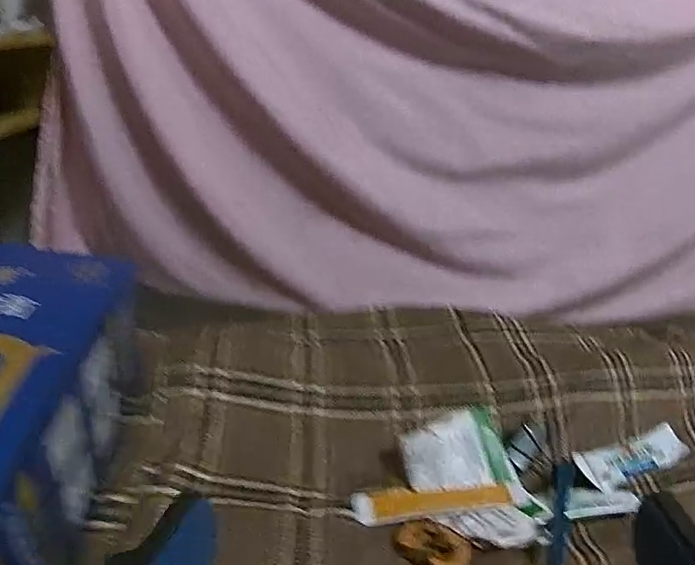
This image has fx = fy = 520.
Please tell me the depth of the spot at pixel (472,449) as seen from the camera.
Maybe 22.8 centimeters.
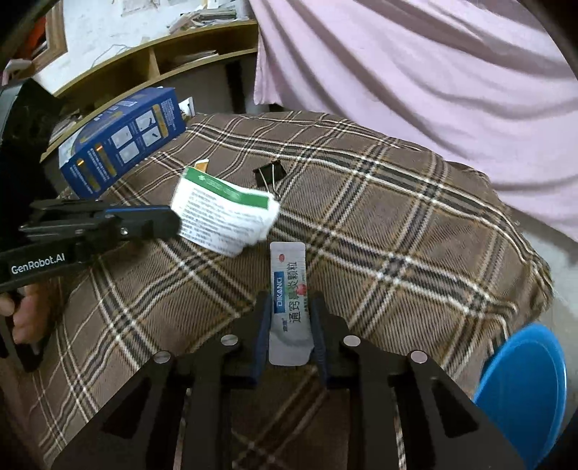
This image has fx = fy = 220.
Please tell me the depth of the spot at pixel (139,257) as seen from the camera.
Maybe 13.6 centimeters.
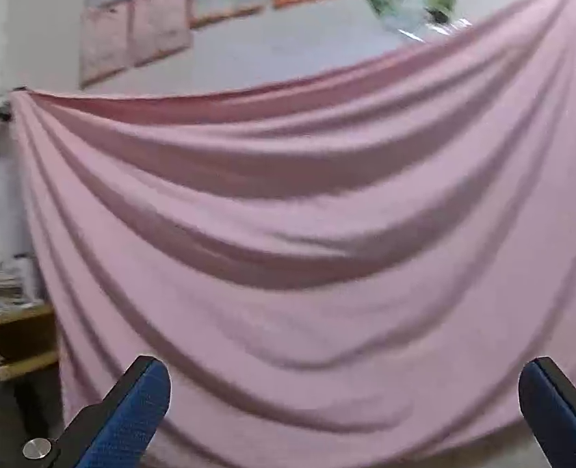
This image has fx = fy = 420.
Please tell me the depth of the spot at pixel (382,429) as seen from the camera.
Maybe 87.8 centimeters.
